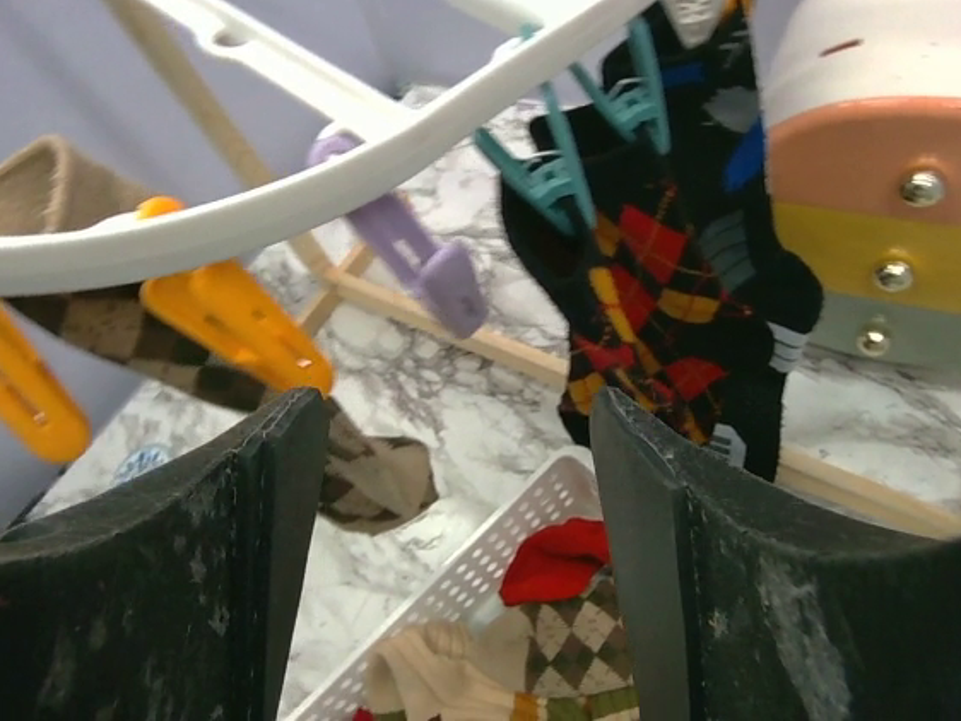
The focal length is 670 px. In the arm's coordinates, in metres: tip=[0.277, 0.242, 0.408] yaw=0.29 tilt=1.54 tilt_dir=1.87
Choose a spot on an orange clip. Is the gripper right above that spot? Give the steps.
Orange clip: pixel (214, 303)
Going straight down, the gripper lands at: (642, 696)
Gap right in the picture ≈ -0.061 m
Gap up in the picture ≈ 0.034 m
Picture right, in the arm's axes = (cos(yaw), sin(yaw)) = (cos(0.29), sin(0.29)) = (0.958, 0.286)
Picture up, in the arm's axes = (-sin(yaw), cos(yaw)) = (-0.286, 0.958)
Move = gap right × picture right + gap up × picture up = -0.061 × (0.958, 0.286) + 0.034 × (-0.286, 0.958) = (-0.068, 0.015) m
Goal = tip + move = (0.277, 0.242) + (-0.068, 0.015) = (0.209, 0.257) m
Distance to move = √((-0.068)² + 0.015²) = 0.070 m
Lined up (within 0.02 m)? 0.070 ≥ 0.02, so no
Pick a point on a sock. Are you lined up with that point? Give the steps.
Sock: pixel (556, 562)
Going straight down, the gripper lands at: (642, 696)
Gap right in the picture ≈ -0.044 m
Gap up in the picture ≈ 0.083 m
Picture right, in the arm's axes = (cos(yaw), sin(yaw)) = (cos(0.29), sin(0.29)) = (0.958, 0.286)
Picture up, in the arm's axes = (-sin(yaw), cos(yaw)) = (-0.286, 0.958)
Move = gap right × picture right + gap up × picture up = -0.044 × (0.958, 0.286) + 0.083 × (-0.286, 0.958) = (-0.066, 0.067) m
Goal = tip + move = (0.277, 0.242) + (-0.066, 0.067) = (0.211, 0.309) m
Distance to move = √((-0.066)² + 0.067²) = 0.094 m
Lined up (within 0.02 m)? 0.094 ≥ 0.02, so no
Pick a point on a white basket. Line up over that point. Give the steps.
White basket: pixel (561, 491)
Going straight down, the gripper lands at: (642, 696)
Gap right in the picture ≈ -0.034 m
Gap up in the picture ≈ 0.129 m
Picture right, in the arm's axes = (cos(yaw), sin(yaw)) = (cos(0.29), sin(0.29)) = (0.958, 0.286)
Picture up, in the arm's axes = (-sin(yaw), cos(yaw)) = (-0.286, 0.958)
Move = gap right × picture right + gap up × picture up = -0.034 × (0.958, 0.286) + 0.129 × (-0.286, 0.958) = (-0.069, 0.114) m
Goal = tip + move = (0.277, 0.242) + (-0.069, 0.114) = (0.208, 0.356) m
Distance to move = √((-0.069)² + 0.114²) = 0.133 m
Lined up already (within 0.02 m)? 0.133 ≥ 0.02, so no
